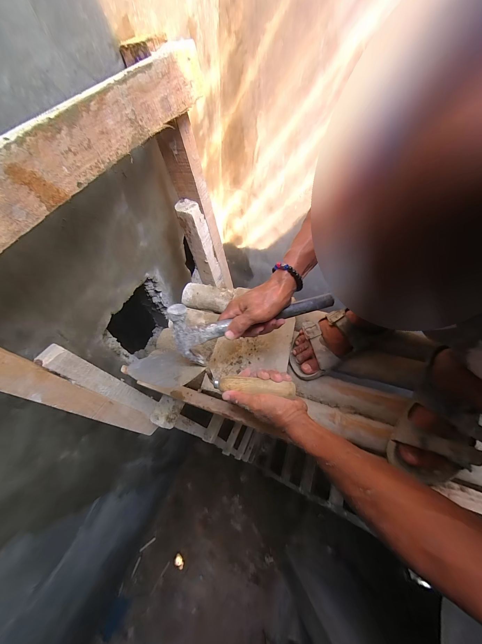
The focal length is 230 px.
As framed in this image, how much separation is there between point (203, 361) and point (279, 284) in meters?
0.171

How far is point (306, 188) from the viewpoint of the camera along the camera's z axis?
2.230ft

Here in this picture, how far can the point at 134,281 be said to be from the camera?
0.579 meters

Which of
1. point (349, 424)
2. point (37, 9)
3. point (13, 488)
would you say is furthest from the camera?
point (13, 488)

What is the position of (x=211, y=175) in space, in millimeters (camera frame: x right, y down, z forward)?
(-88, -437, 698)

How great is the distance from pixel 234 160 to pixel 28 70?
529 millimetres

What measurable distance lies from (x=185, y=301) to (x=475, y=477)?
68.9 cm

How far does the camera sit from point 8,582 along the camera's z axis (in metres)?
0.600

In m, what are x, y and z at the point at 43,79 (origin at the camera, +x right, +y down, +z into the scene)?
(-0.231, -0.283, 0.273)

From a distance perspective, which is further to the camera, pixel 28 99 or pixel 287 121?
pixel 287 121

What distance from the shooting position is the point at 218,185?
76.4 centimetres

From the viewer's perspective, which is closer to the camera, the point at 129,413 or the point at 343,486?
the point at 343,486

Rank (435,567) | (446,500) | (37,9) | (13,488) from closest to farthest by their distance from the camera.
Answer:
(435,567), (446,500), (37,9), (13,488)

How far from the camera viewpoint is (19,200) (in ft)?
0.703

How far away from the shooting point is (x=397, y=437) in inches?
16.13

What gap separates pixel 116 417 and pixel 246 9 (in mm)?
828

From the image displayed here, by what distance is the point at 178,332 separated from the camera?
1.087 feet

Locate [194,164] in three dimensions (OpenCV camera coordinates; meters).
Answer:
(-0.089, -0.300, 0.444)

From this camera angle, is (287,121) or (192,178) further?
(287,121)

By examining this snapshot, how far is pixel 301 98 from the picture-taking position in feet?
1.699

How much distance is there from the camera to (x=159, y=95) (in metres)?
0.304

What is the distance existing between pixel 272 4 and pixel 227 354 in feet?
2.206

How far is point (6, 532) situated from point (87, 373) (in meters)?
0.525
